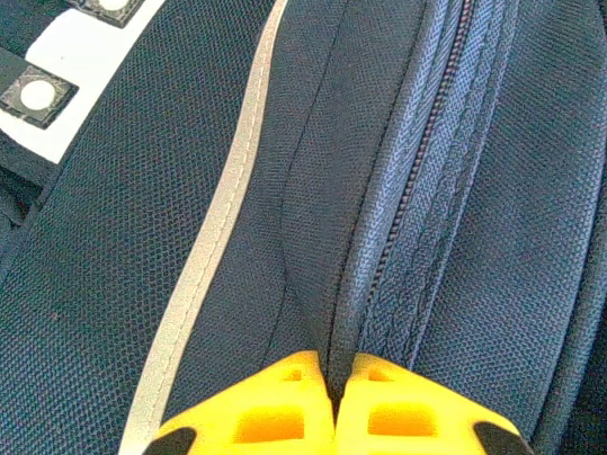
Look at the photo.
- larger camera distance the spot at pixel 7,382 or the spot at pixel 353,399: spot at pixel 7,382
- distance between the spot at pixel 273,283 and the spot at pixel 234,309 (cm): 1.3
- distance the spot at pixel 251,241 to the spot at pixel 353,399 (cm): 6.0
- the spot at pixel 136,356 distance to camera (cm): 12.2
